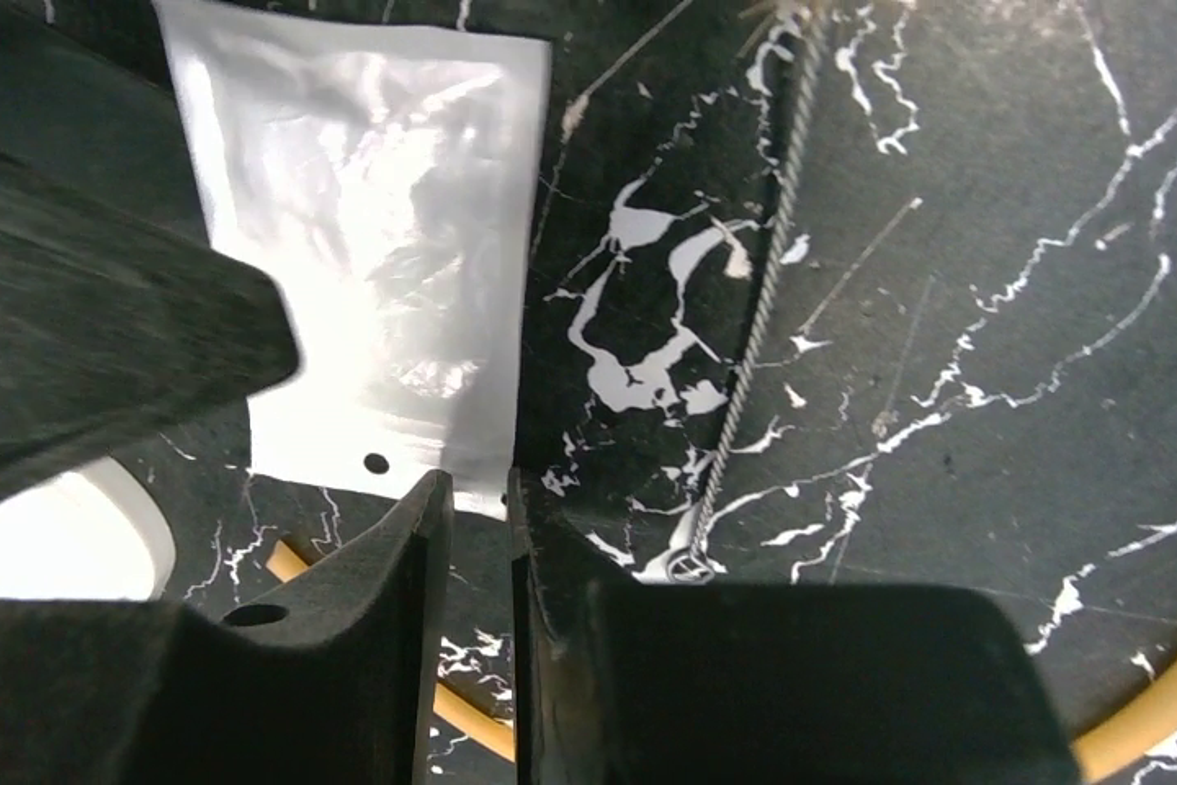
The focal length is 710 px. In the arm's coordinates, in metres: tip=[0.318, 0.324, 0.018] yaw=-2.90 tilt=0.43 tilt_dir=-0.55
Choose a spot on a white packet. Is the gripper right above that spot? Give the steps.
White packet: pixel (368, 278)
Spot straight below the gripper: (481, 473)
Gap right in the picture ≈ -0.020 m
Gap up in the picture ≈ 0.044 m
Picture right, in the arm's axes = (cos(yaw), sin(yaw)) = (cos(-2.90), sin(-2.90)) = (-0.971, -0.239)
Picture up, in the arm's axes = (-sin(yaw), cos(yaw)) = (0.239, -0.971)
Move = gap right * picture right + gap up * picture up = -0.020 * (-0.971, -0.239) + 0.044 * (0.239, -0.971) = (0.030, -0.038) m
Target = tip + move = (0.318, 0.324) + (0.030, -0.038) = (0.348, 0.286) m
Length of the move = sqrt(0.030^2 + (-0.038)^2) = 0.048 m
Lined up (within 0.02 m)? 0.048 >= 0.02, so no
